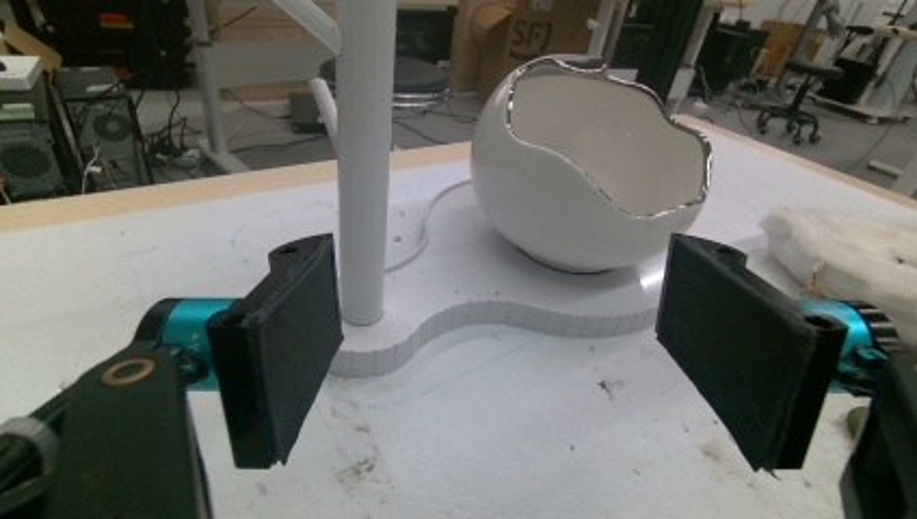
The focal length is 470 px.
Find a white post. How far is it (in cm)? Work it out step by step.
Position in the image: (357, 243)
Opposite edges: (339, 162), (389, 163)
Span in pixels = √((389 − 339)² + (163 − 162)²) = 50 px
True span ≈ 1.9 cm
Distance from the camera = focal length × true span / span in pixels = 470 × 1.9 / 50 = 17.9 cm
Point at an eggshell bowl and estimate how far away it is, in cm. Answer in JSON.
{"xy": [615, 169], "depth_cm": 32.0}
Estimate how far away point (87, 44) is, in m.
2.04
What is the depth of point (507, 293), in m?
0.26
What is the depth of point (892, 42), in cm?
327.5
